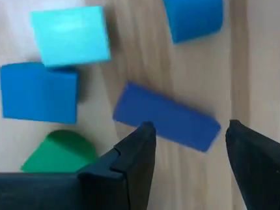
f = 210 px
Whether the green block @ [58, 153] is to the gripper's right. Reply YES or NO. NO
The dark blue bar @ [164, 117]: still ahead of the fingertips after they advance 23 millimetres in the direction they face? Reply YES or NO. YES
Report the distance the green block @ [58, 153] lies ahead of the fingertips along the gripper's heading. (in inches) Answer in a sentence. The green block @ [58, 153] lies ahead of the gripper tips, along the gripper axis, by 0.5 inches.
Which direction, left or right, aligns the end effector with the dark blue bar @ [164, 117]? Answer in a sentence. The side of the gripper that the dark blue bar @ [164, 117] is on is the left.
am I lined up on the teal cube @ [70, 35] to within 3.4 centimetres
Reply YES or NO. NO
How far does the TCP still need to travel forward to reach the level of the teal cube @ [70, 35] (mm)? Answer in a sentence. The forward offset of the teal cube @ [70, 35] from the gripper's fingertips along the tool axis is 16 millimetres.
